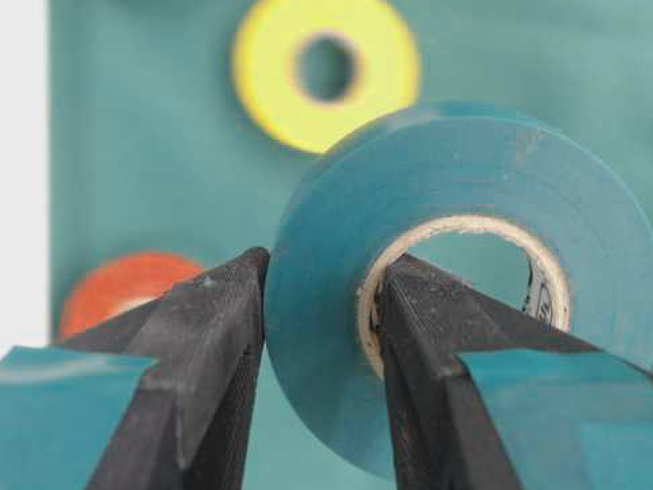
If you stretched a string from point [242, 133] straight to point [132, 138], how long would it be?
A: 26 mm B: 52 mm
Answer: B
camera to point [202, 246] distance pls
A: 186 mm B: 893 mm C: 407 mm D: 1960 mm
Answer: C
Would you say point [562, 168] or point [132, 138] is farther from the camera?
A: point [562, 168] B: point [132, 138]
Answer: B
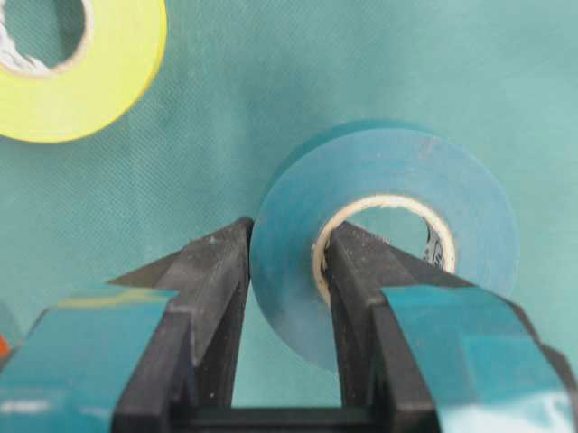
If you stretched a string from point [414, 119] straight to point [511, 359], how long would it be?
A: 152 mm B: 78 mm
Answer: A
camera to point [247, 46] distance pls
A: 201 mm B: 117 mm
Answer: A
Would you say point [340, 306] or point [145, 304] is farther from the camera?
A: point [145, 304] B: point [340, 306]
Answer: B
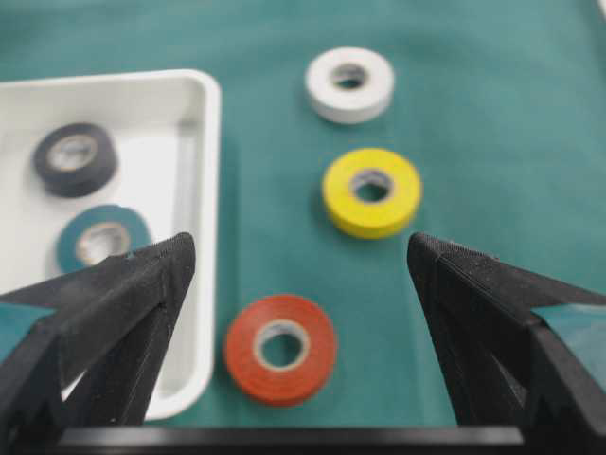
If you stretched a string from point [330, 151] straight to point [405, 172], how long would it be?
A: 71 mm B: 111 mm C: 172 mm
Answer: A
camera to point [330, 151] distance pls
A: 57 mm B: 518 mm C: 248 mm D: 119 mm
Answer: B
Would you say point [520, 225] or point [522, 308] is farther from the camera?
A: point [520, 225] B: point [522, 308]
Answer: A
